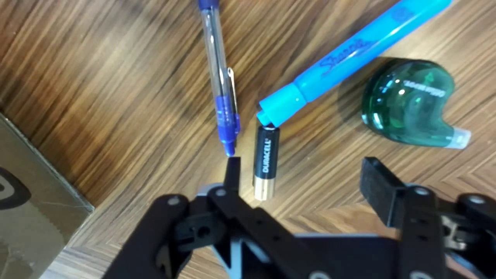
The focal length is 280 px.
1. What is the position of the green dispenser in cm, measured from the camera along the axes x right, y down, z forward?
(9.3, -2.3, 16.8)
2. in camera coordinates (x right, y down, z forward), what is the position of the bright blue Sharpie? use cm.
(5.4, -4.4, 16.0)
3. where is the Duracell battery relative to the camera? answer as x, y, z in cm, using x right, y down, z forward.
(1.0, 1.2, 18.2)
